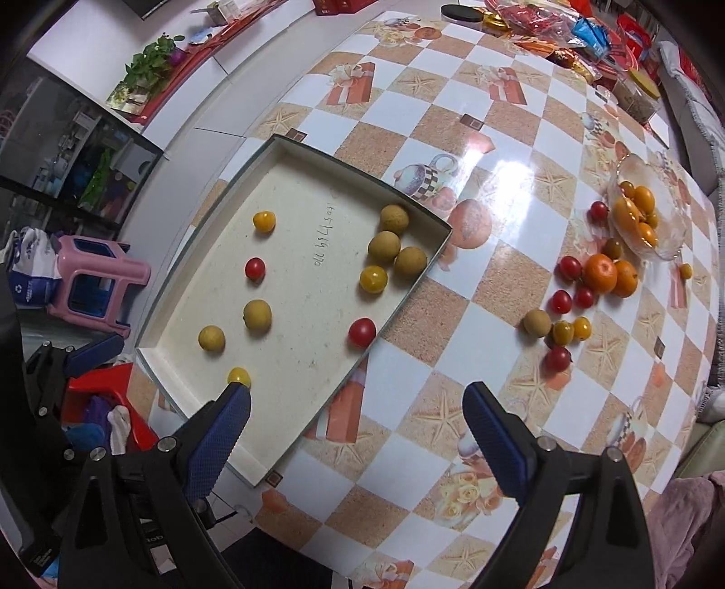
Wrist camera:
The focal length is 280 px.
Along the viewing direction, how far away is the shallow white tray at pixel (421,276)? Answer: 8.2 in
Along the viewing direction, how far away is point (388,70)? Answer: 10.6 in
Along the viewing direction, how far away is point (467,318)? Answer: 8.9 in
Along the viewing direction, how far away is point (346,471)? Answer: 9.1 in
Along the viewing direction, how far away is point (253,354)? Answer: 9.9 in
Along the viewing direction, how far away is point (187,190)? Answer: 40.0 in
